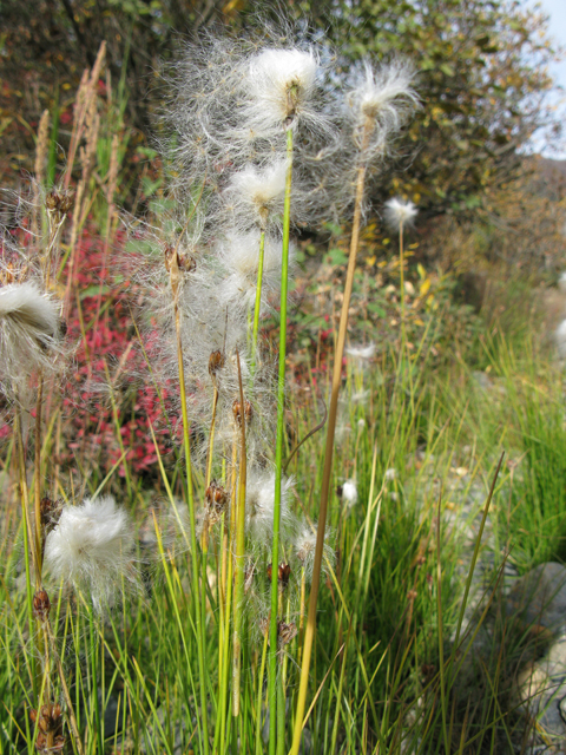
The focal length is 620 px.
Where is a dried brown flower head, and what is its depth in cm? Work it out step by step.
Position in the image: (48, 728)
Edges: (47, 703), (51, 752)
Size in the image = sqrt((51 - 47)**2 + (752 - 703)**2) = 49 px
Real size ~ 2.4 cm
Distance = focal length * real size / size in the image = 620 * 2.4 / 49 = 30.4 cm
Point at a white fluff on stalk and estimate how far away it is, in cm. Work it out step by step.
Position in the image: (92, 549)
Edges: (89, 499), (98, 609)
Size in the image = sqrt((98 - 89)**2 + (609 - 499)**2) = 110 px
Real size ~ 6.5 cm
Distance = focal length * real size / size in the image = 620 * 6.5 / 110 = 36.6 cm
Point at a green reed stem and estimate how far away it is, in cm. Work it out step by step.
Position in the image: (278, 459)
Edges: (269, 752), (288, 129)
Size in the image = sqrt((288 - 269)**2 + (752 - 129)**2) = 623 px
Real size ~ 29.6 cm
Distance = focal length * real size / size in the image = 620 * 29.6 / 623 = 29.5 cm
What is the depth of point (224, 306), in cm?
34.2
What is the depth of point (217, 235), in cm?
36.0
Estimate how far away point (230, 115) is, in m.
0.384
